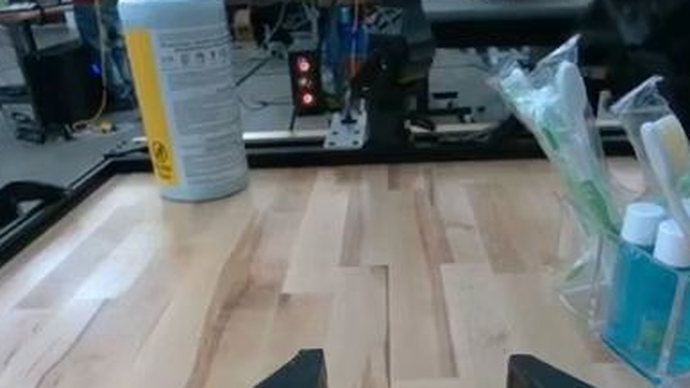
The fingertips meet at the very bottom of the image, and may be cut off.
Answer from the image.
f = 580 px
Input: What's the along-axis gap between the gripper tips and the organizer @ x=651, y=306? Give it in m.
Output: 0.238 m
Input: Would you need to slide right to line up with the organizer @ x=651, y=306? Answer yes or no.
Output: Yes
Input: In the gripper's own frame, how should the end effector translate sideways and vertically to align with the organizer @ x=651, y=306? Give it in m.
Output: 0.169 m to the right, 0.086 m down
